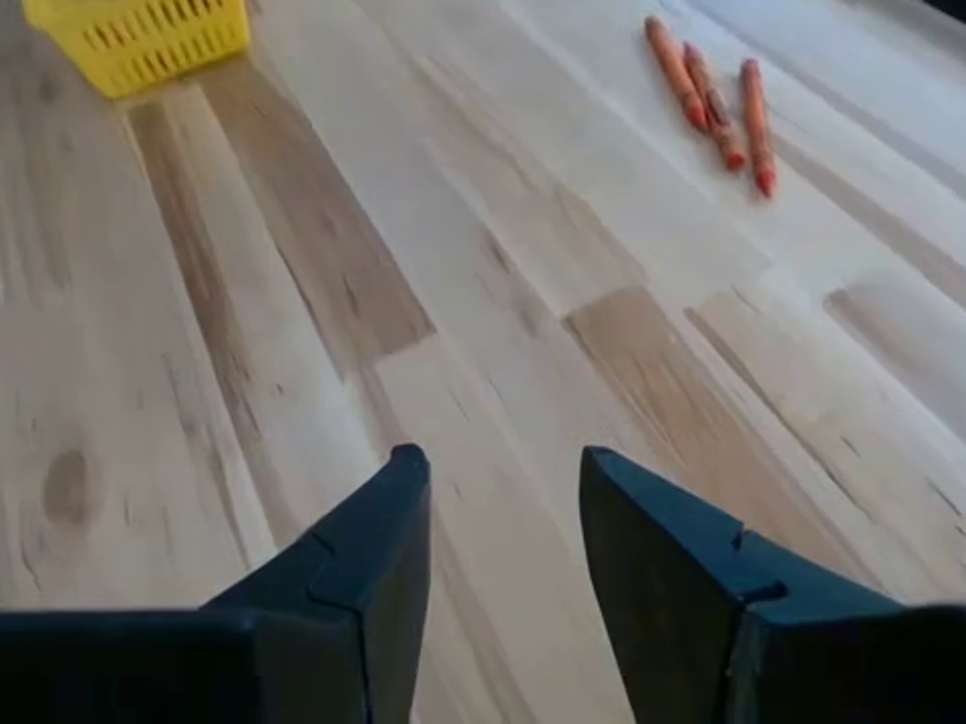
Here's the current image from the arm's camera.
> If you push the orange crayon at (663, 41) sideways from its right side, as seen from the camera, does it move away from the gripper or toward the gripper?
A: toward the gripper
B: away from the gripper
A
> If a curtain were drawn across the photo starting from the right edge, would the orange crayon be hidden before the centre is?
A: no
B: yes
B
